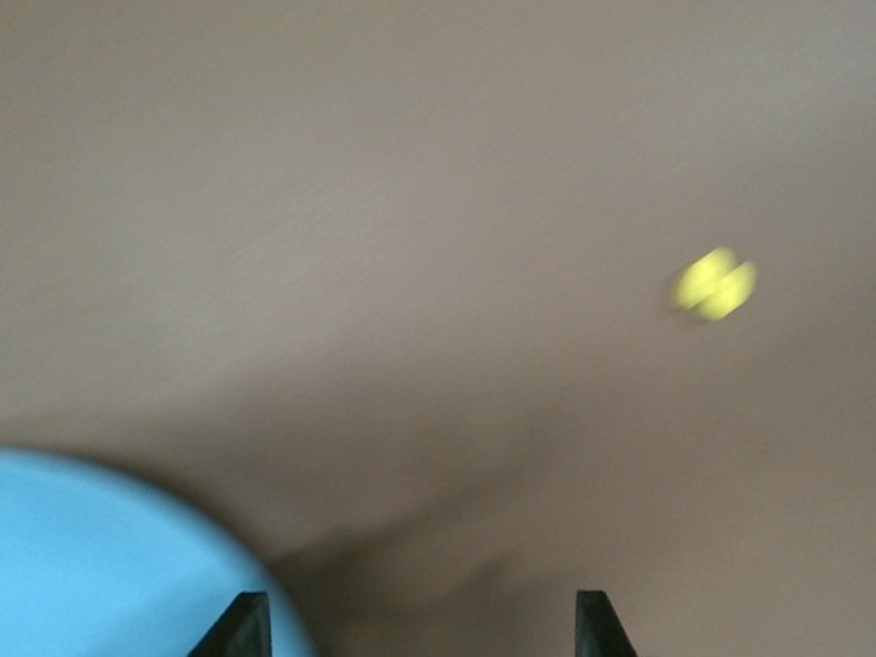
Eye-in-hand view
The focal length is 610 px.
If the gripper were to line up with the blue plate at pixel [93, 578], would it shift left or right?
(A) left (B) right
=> (A) left
